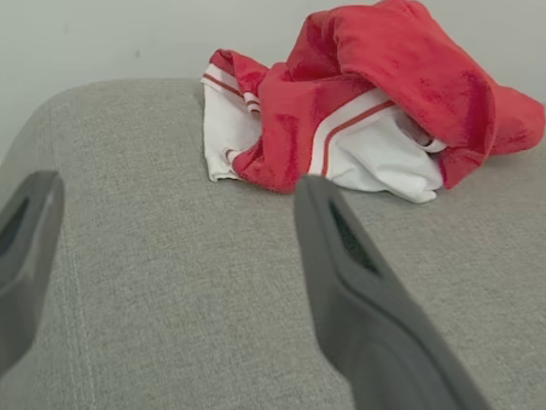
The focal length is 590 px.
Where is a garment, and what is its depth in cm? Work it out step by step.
Position in the image: (377, 114)
Edges: (373, 5), (373, 190)
Apparent span = 190 - 5 = 185 px
Real span ≈ 10.9 cm
Distance = focal length * real span / apparent span = 590 * 10.9 / 185 = 34.8 cm
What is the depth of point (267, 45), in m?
0.782
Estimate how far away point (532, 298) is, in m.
0.304
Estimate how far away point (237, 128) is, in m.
0.411
